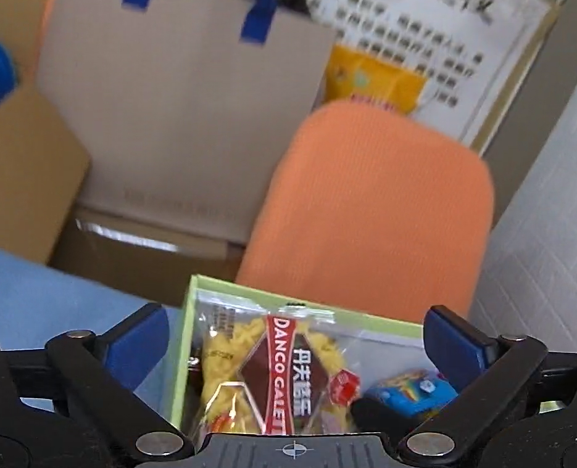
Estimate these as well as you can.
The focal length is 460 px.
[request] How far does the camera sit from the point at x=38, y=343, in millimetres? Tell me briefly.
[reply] It's 284 millimetres away.
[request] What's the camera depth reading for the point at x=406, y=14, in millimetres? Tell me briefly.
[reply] Around 798 millimetres.
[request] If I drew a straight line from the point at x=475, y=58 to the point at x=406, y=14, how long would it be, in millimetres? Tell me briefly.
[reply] About 177 millimetres.
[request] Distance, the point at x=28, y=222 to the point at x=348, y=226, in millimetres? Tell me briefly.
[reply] Looks like 406 millimetres.
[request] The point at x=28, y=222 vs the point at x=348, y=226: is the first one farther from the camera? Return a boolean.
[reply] false
